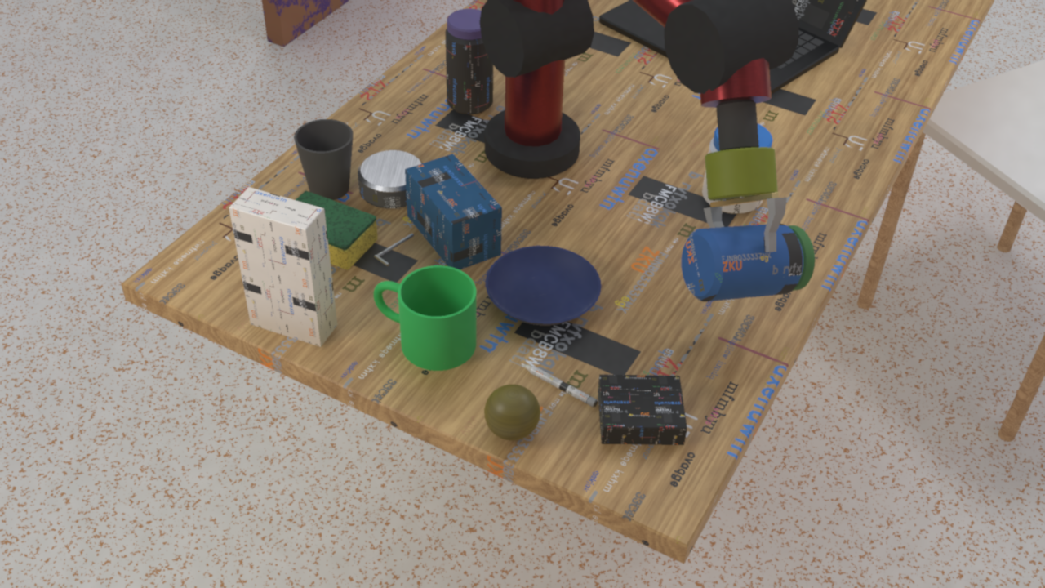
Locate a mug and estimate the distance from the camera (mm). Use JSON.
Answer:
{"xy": [433, 300], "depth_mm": 1288}

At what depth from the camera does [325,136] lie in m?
1.46

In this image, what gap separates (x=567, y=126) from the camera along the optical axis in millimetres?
1533

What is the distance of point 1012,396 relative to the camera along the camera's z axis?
213.0 centimetres

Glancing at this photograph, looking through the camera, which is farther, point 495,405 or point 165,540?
point 165,540

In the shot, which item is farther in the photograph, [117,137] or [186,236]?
[117,137]

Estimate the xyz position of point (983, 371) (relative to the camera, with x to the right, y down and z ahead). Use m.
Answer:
(0.862, 0.146, 2.174)

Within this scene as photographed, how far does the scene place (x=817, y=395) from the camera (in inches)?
83.41

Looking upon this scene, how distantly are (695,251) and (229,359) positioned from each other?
1.19 meters

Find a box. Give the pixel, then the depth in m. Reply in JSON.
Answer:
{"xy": [641, 410], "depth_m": 1.181}

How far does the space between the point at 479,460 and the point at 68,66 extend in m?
2.12

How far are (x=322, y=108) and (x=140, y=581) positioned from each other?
1310mm

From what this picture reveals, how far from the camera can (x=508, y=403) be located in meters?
1.15

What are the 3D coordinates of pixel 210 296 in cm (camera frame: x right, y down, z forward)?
(-35.7, 0.3, 132.6)

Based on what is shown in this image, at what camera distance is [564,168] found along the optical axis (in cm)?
150.9

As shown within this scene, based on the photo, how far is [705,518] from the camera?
1.13 metres

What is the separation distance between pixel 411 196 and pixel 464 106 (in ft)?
0.79

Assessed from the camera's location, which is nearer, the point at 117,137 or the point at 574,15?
the point at 574,15

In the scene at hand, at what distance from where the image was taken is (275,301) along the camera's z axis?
1.25 m
